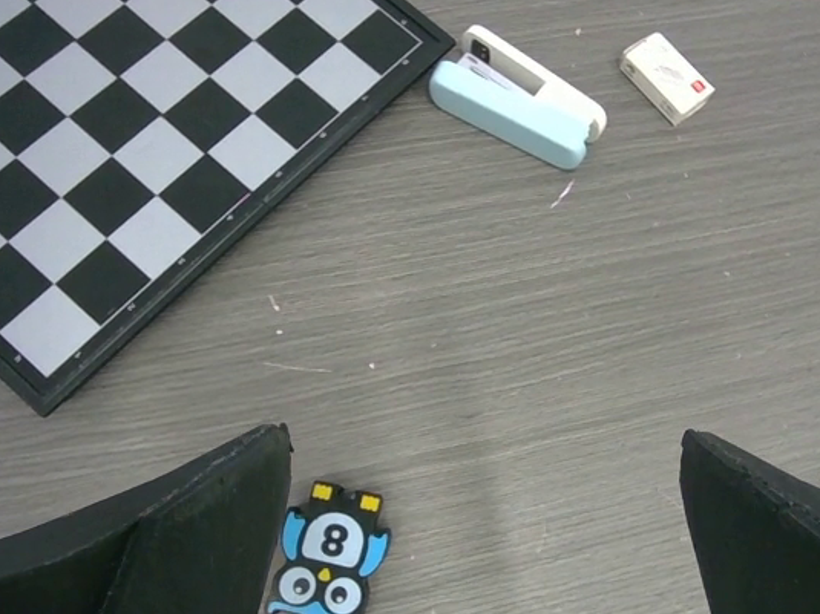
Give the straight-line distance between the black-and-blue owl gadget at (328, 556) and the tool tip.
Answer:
The fingertips are 213 millimetres from the black-and-blue owl gadget at (328, 556).
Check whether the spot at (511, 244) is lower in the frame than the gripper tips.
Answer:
No.
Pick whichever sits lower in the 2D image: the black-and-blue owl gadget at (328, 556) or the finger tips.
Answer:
The black-and-blue owl gadget at (328, 556) is lower in the 2D image.
